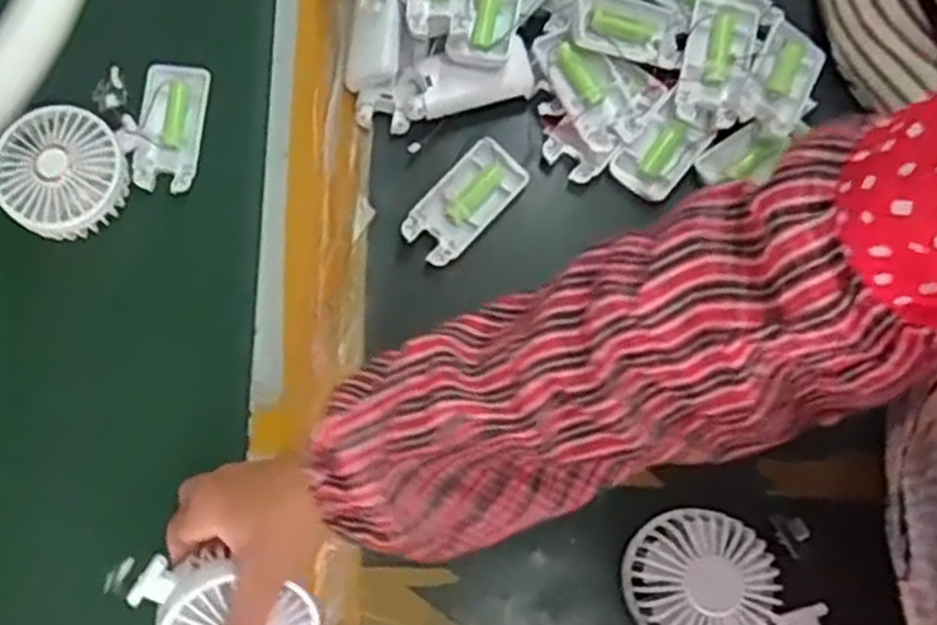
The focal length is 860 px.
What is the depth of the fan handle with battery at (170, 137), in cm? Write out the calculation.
Endpoints: (171, 64), (150, 192)
Actual span ≈ 9.4 cm
Apparent span = √((171 − 150)² + (192 − 64)²) = 130 px
Depth = focal length × actual span ÷ apparent span = 860 × 9.4 ÷ 130 = 62.2 cm
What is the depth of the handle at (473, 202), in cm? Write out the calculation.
Endpoints: (501, 146), (408, 243)
Actual span ≈ 9.6 cm
Apparent span = √((501 − 408)² + (243 − 146)²) = 134 px
Depth = focal length × actual span ÷ apparent span = 860 × 9.6 ÷ 134 = 61.6 cm
